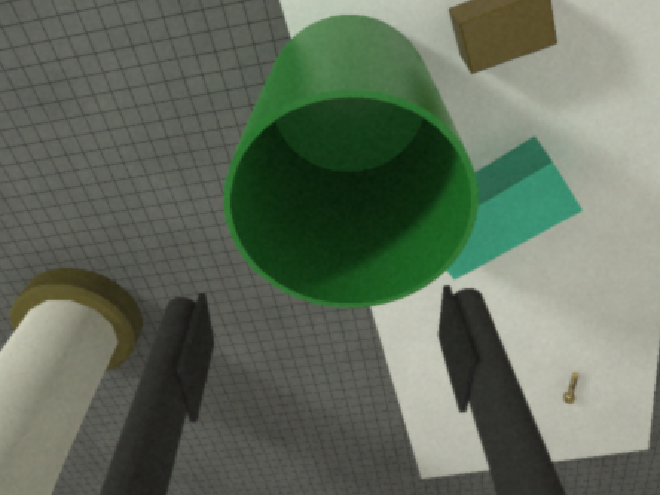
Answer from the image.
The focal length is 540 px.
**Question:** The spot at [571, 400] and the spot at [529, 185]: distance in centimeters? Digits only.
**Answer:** 23

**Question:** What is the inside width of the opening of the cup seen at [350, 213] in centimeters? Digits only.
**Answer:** 9

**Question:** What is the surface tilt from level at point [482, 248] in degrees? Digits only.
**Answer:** 0

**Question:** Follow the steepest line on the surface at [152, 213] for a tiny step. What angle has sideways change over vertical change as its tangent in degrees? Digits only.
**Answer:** 90

